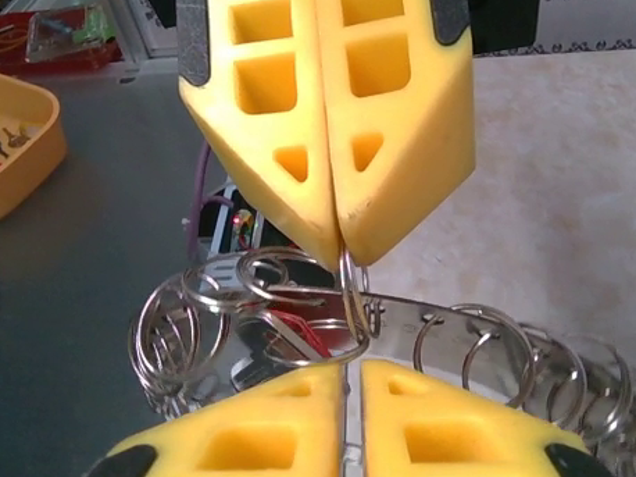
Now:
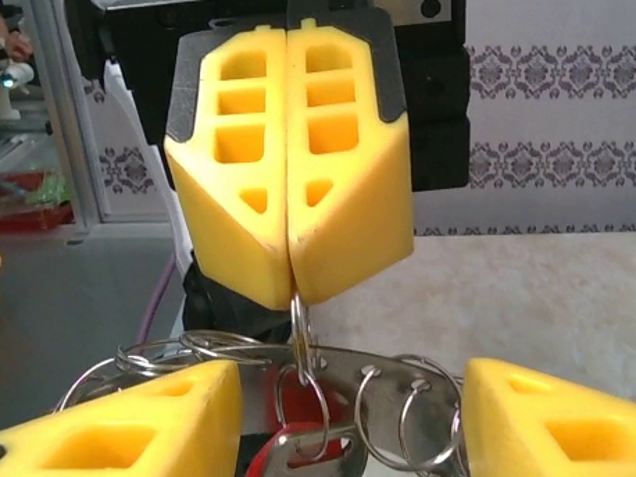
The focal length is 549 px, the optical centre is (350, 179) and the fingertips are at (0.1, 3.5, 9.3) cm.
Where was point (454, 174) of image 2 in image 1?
[519, 33]
